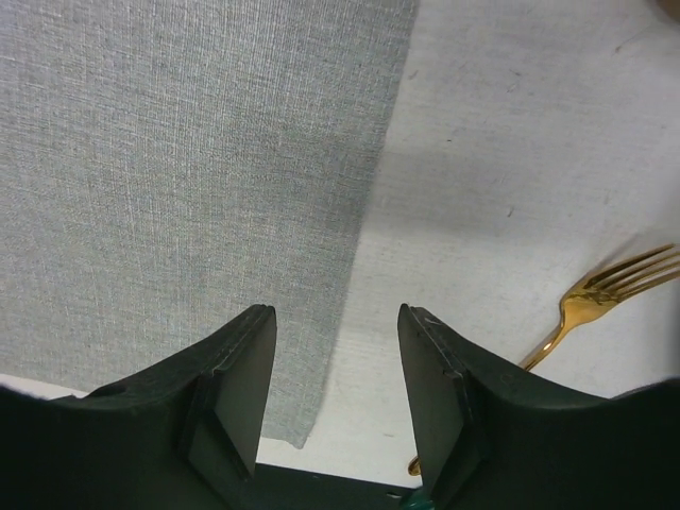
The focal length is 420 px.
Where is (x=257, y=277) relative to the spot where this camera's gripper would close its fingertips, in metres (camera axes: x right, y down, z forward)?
(-0.036, -0.007, 0.056)

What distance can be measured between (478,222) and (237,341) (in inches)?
4.68

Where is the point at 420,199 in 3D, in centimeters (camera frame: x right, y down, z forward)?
(3.5, -2.3, 17.6)

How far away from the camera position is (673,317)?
0.198 metres

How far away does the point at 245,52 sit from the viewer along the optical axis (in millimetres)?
151

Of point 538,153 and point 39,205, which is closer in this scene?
point 538,153

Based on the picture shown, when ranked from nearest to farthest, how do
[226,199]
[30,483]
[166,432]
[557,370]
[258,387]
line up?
1. [30,483]
2. [166,432]
3. [258,387]
4. [226,199]
5. [557,370]

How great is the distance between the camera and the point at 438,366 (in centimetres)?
9.7

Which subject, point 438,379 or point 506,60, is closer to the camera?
point 438,379

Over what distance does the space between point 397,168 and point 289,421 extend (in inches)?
7.04

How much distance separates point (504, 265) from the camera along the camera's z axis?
0.190 metres

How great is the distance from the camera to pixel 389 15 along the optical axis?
0.141 meters

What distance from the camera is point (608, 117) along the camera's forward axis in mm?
153

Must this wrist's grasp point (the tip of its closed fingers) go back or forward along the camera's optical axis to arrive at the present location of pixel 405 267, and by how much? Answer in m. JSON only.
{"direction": "forward", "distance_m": 0.046}

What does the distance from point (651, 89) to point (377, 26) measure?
0.327 feet

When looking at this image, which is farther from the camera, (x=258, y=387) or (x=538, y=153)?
(x=538, y=153)

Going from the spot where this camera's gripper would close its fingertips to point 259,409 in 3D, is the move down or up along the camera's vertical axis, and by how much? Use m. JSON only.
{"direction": "down", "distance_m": 0.031}

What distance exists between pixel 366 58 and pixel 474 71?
1.53 inches

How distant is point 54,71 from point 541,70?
182mm

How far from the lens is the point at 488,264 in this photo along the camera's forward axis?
0.191 meters

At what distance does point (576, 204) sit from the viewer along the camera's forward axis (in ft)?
0.564

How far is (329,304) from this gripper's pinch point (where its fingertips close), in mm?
62

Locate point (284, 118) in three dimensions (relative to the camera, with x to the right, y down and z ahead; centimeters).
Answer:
(-2.1, -5.3, 16.3)

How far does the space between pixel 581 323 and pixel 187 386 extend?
0.197 metres

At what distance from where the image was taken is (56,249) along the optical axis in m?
0.207

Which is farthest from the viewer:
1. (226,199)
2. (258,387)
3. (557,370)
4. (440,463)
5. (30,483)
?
(557,370)

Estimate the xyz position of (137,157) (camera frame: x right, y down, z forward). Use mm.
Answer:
(-85, -41, 176)
